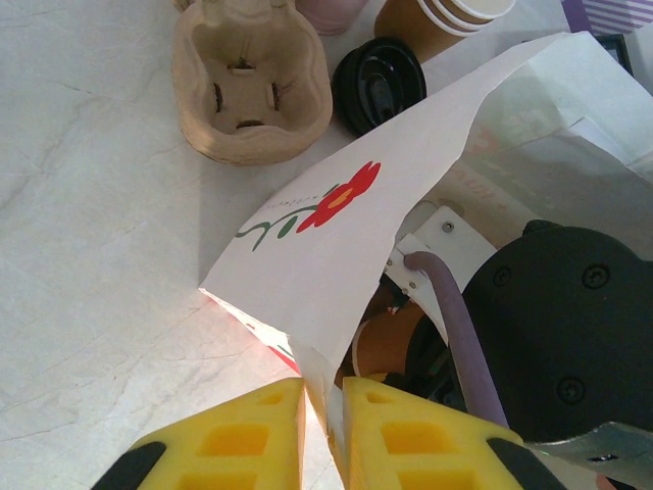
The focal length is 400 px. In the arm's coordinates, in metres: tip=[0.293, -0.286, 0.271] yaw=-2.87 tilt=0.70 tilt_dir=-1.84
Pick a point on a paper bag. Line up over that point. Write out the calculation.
Paper bag: at (558, 82)
Spot straight below the gripper: (197, 330)
Error right in the image: about 0.081 m
Error up in the image: about 0.093 m
Image right, in the arm's axes = (cos(yaw), sin(yaw)) = (cos(-2.87), sin(-2.87)) = (-0.963, -0.268)
Image up, in the arm's axes = (-sin(yaw), cos(yaw)) = (0.268, -0.963)
Move = error right * image right + error up * image up = 0.081 * (-0.963, -0.268) + 0.093 * (0.268, -0.963) = (-0.053, -0.111) m
Goal = tip + move = (0.293, -0.286) + (-0.053, -0.111) = (0.240, -0.397) m
Distance to move = sqrt((-0.053)^2 + (-0.111)^2) = 0.123 m
Lined up to begin with (within 0.02 m)? 0.123 >= 0.02, so no
